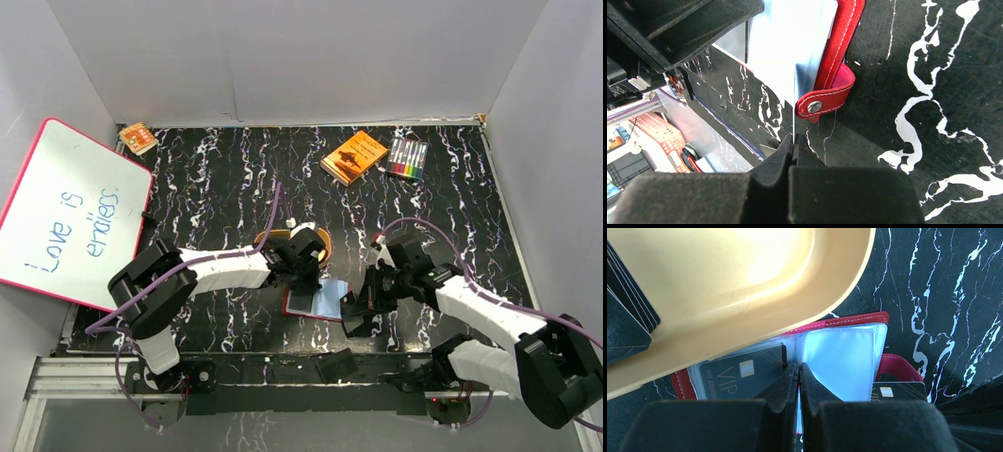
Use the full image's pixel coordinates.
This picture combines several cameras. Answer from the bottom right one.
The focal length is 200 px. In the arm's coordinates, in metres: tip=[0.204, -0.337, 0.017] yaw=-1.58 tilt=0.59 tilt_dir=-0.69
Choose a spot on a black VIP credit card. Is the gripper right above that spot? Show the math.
Black VIP credit card: pixel (732, 375)
Spot straight below the gripper: (797, 365)
Gap right in the picture ≈ -0.046 m
Gap up in the picture ≈ 0.009 m (as if seen from straight overhead; perspective puts the point's pixel below the landing spot)
Picture right, in the arm's axes = (cos(yaw), sin(yaw)) = (cos(-1.58), sin(-1.58)) = (-0.009, -1.000)
Picture up, in the arm's axes = (-sin(yaw), cos(yaw)) = (1.000, -0.009)
Move = gap right × picture right + gap up × picture up = -0.046 × (-0.009, -1.000) + 0.009 × (1.000, -0.009) = (0.009, 0.046) m
New position = tip + move = (0.204, -0.337) + (0.009, 0.046) = (0.213, -0.291) m
Length of the move = √(0.009² + 0.046²) = 0.047 m
Lined up (within 0.02 m)? 0.047 ≥ 0.02, so no
